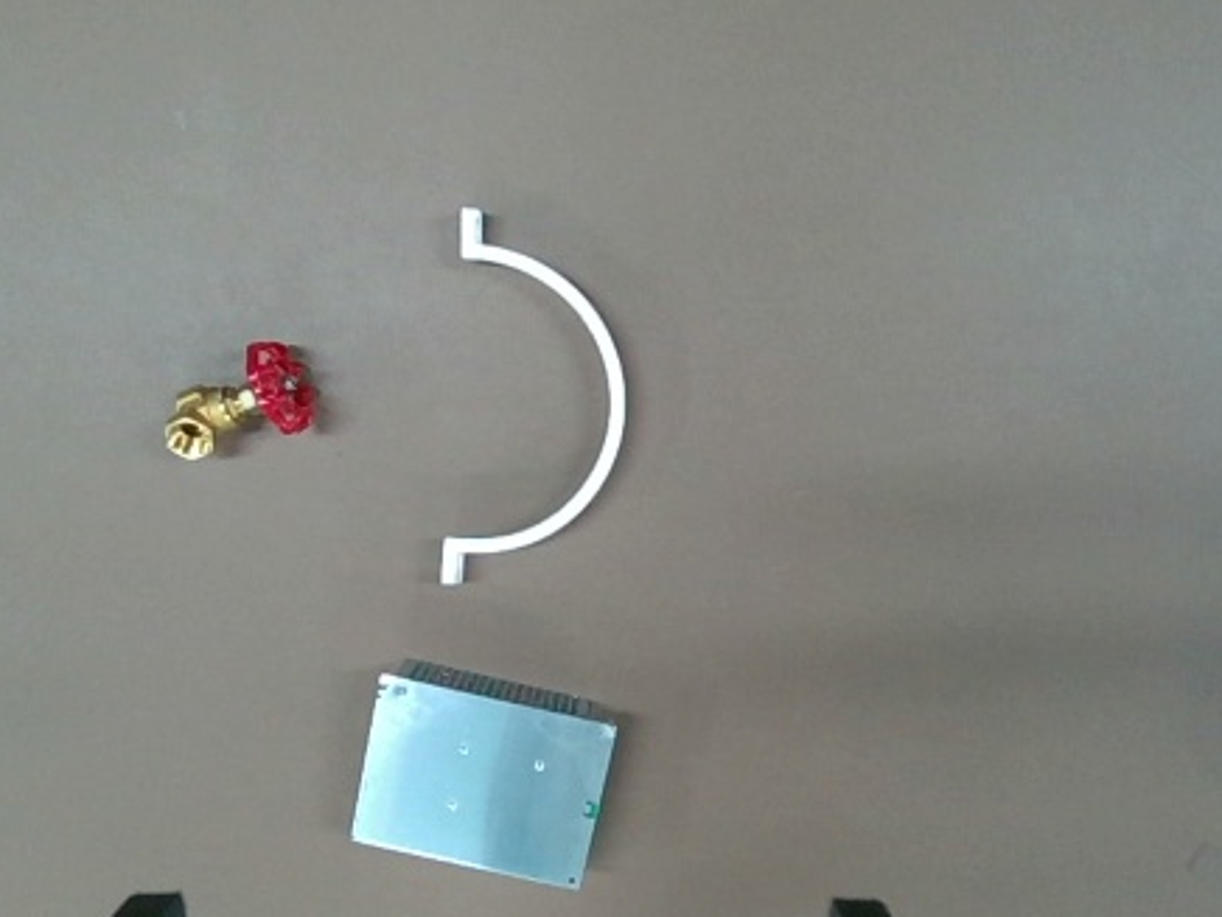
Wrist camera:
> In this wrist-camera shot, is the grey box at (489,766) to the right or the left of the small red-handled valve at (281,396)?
Right
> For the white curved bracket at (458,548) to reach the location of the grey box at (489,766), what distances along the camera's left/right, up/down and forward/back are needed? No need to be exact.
Right: 16 mm / down: 119 mm / forward: 3 mm
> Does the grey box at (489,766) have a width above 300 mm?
No
